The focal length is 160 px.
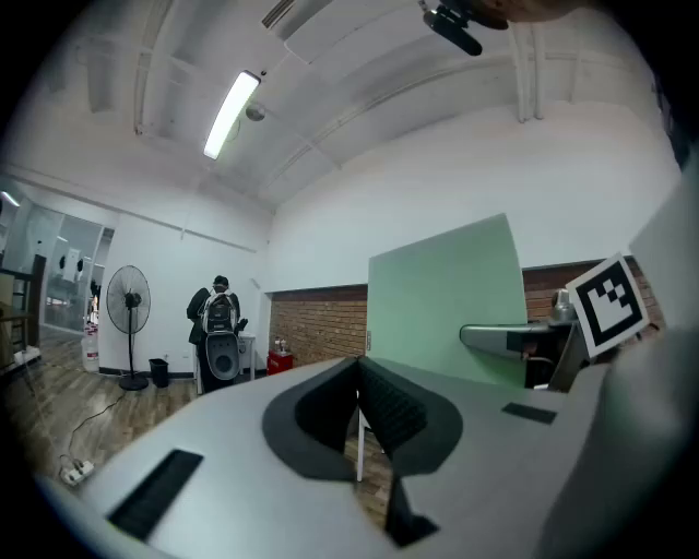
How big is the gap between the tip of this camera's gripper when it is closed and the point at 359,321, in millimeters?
1499

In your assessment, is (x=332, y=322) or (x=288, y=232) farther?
(x=288, y=232)

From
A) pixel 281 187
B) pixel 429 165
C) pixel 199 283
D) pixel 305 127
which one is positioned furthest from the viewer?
pixel 281 187

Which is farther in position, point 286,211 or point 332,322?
point 286,211

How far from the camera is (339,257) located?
1.69 m

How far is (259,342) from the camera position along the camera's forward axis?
2426 millimetres

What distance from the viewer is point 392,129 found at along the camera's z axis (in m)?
1.42

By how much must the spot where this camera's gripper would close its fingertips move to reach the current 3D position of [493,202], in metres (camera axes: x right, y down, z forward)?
(0.996, -0.589, 0.791)

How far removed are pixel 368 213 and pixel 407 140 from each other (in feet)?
3.14

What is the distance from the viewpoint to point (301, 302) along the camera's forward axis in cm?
214.8

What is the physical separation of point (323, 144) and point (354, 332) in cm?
219.1

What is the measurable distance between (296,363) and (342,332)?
92.6 centimetres

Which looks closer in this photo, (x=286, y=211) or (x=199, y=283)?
(x=199, y=283)

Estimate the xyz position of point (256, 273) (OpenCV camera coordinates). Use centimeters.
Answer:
(-167.1, -7.0, 263.7)

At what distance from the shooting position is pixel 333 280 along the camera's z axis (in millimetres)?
1675

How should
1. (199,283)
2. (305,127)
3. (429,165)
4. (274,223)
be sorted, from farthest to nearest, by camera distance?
(274,223)
(199,283)
(305,127)
(429,165)

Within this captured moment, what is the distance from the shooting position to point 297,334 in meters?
2.08

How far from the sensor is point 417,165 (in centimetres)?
131.0

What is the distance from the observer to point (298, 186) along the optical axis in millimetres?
2396

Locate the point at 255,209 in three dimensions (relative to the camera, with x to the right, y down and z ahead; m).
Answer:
(-1.809, -1.280, 2.689)

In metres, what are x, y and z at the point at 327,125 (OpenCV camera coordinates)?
(-0.275, -1.683, 1.419)

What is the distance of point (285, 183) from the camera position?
2347 millimetres

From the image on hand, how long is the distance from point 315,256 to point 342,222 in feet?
1.69

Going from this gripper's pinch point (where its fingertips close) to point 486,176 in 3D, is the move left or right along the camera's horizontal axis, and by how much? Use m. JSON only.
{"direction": "right", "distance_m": 1.021}

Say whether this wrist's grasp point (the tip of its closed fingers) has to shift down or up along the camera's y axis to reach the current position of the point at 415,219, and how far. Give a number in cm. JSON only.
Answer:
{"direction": "up", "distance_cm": 52.4}

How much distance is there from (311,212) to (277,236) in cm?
88.5

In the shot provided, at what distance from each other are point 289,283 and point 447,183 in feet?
6.84
